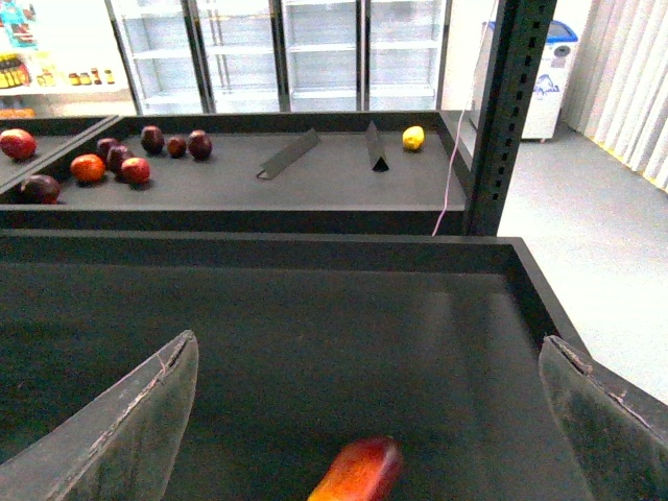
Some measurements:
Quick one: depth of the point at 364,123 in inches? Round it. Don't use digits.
sixty inches
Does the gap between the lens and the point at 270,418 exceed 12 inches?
yes
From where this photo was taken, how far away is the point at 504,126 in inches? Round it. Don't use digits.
twenty-seven inches
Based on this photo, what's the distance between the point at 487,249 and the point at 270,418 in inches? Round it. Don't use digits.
nineteen inches
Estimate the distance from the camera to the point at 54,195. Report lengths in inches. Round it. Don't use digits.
forty-two inches
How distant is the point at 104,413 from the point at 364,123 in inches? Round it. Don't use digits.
sixty inches
